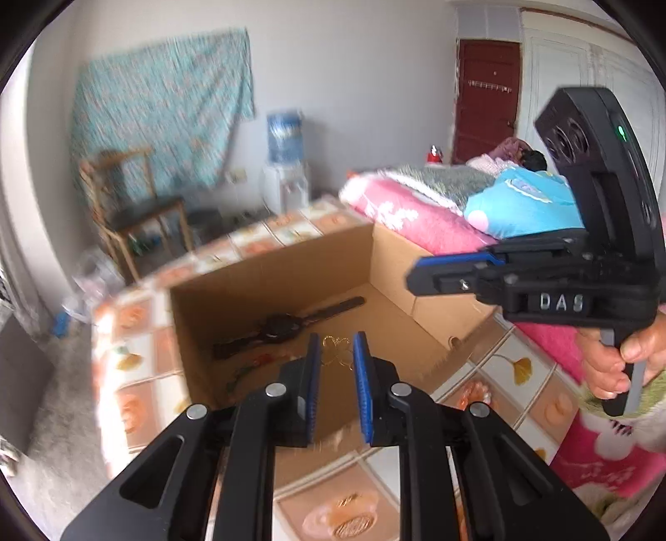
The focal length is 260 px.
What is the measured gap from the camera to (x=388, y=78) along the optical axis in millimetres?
1786

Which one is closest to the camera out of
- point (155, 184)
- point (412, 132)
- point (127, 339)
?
point (127, 339)

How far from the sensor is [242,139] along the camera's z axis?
5.093 feet

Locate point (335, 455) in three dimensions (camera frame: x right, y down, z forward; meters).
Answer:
(0.003, 0.175, 0.214)

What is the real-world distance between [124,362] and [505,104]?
10.902ft

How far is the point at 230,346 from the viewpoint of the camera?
0.310m

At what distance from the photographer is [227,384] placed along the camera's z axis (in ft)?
0.879

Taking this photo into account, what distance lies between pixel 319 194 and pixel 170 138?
1.324 meters

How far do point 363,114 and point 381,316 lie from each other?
7.153ft

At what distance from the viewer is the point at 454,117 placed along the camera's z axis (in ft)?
7.921

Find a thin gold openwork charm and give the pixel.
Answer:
[336, 353]

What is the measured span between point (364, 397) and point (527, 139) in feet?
10.098

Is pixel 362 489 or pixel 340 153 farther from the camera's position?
pixel 340 153

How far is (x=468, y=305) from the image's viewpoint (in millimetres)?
270

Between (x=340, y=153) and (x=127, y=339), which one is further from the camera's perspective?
(x=340, y=153)

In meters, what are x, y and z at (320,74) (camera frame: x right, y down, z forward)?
(-0.100, -1.614, 1.526)

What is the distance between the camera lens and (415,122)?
221.3 cm

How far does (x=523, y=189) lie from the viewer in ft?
1.370
